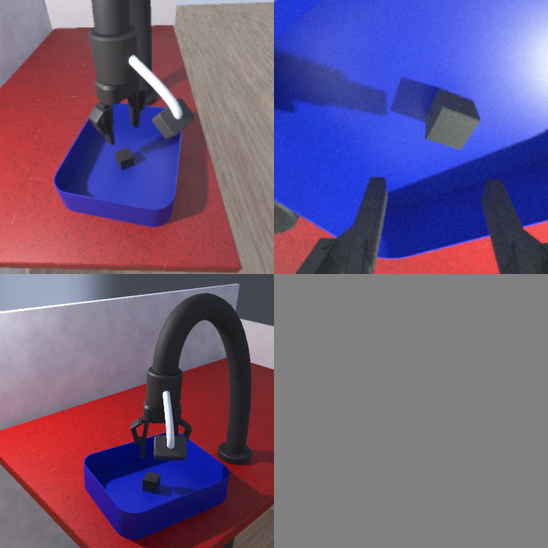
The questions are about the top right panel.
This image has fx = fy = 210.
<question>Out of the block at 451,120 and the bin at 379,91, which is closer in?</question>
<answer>The block is closer to the camera.</answer>
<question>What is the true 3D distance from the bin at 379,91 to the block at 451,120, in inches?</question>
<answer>~2.7 in</answer>
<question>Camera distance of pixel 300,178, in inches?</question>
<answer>Roughly 7.9 in.</answer>
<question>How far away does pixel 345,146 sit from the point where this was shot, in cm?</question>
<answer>About 22.4 cm.</answer>
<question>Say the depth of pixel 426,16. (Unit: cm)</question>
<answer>The camera is 14.6 cm from pixel 426,16.</answer>
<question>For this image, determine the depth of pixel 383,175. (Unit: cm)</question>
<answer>Around 24.7 cm.</answer>
